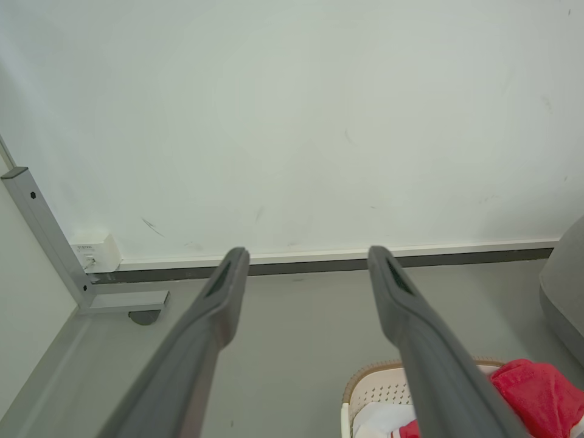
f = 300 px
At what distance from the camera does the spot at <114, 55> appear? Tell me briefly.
Somewhere near 55.3 centimetres.
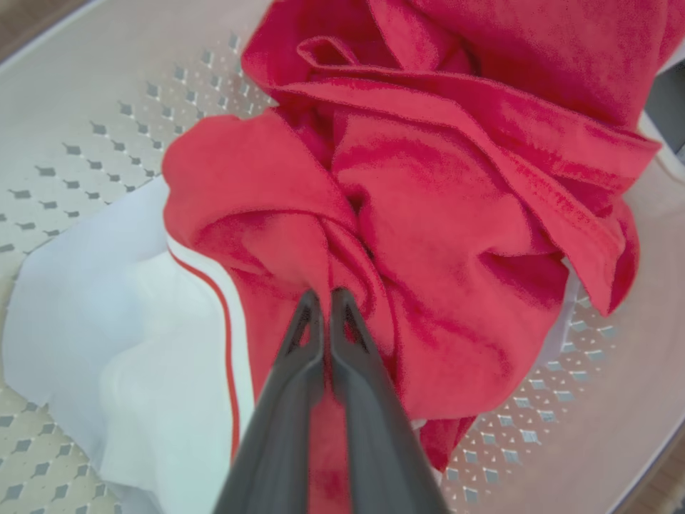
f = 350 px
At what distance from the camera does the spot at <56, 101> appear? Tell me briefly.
Somewhere near 12.5 centimetres.
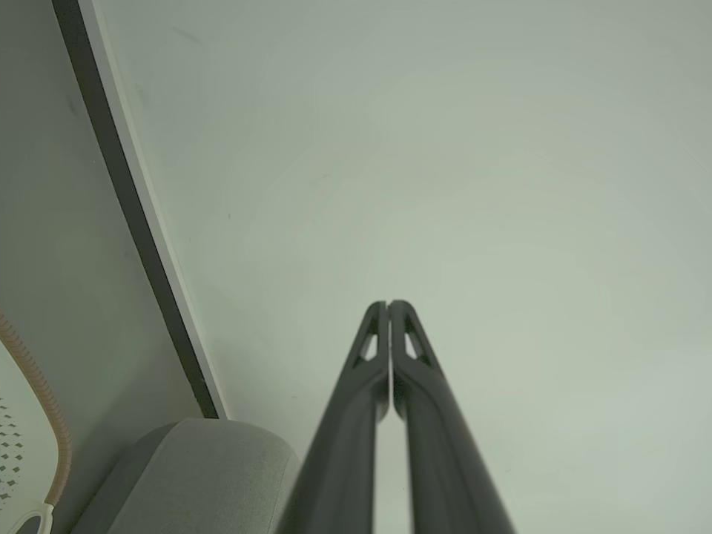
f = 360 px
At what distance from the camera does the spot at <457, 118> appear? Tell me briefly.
Somewhere near 56.9 centimetres.
